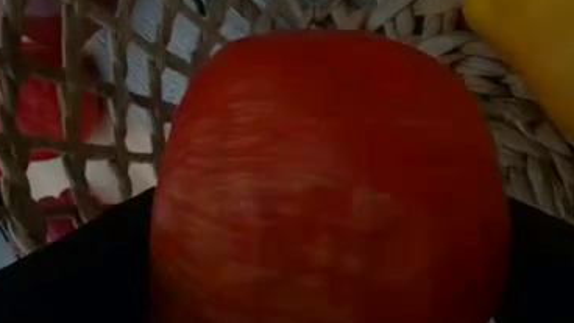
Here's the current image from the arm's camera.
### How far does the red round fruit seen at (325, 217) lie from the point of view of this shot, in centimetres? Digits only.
7.8

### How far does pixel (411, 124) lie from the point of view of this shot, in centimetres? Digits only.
8.3

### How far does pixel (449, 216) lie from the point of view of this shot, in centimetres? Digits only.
8.1

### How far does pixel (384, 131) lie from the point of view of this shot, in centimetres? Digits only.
8.1

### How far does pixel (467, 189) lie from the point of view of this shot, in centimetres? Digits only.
8.3

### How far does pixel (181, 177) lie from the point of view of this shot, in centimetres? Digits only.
8.3

